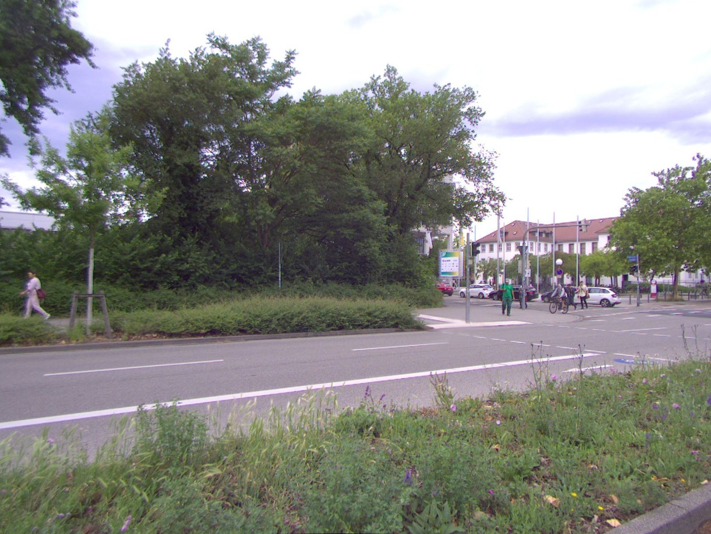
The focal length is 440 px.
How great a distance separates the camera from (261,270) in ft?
66.8

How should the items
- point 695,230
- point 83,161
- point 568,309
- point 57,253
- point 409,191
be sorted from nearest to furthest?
point 83,161, point 57,253, point 568,309, point 409,191, point 695,230

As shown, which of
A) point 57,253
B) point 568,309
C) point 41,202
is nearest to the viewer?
point 41,202

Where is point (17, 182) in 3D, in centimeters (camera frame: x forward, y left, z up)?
(982, 776, 186)

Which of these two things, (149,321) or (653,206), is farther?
(653,206)

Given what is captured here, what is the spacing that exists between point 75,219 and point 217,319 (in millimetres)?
4160

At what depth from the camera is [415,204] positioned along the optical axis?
3035 cm

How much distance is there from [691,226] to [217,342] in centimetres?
4174

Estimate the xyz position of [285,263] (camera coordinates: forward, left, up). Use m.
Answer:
(21.10, 3.38, 0.18)

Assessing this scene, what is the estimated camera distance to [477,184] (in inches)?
1191

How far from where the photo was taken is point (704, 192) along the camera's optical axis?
131 ft

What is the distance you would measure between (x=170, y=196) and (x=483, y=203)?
71.2 ft

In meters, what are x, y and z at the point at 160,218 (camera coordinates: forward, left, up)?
(17.39, 7.86, 1.88)

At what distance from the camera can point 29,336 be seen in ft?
31.8

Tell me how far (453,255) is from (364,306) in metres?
42.3

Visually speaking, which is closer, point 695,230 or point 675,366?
point 675,366

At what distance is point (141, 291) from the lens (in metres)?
17.1

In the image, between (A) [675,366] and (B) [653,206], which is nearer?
(A) [675,366]

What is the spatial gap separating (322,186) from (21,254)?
52.8ft

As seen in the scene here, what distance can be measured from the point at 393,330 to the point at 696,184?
3820 cm

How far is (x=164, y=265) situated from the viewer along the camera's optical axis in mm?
18028

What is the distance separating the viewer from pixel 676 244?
1569 inches

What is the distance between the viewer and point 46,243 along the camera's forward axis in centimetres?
1546
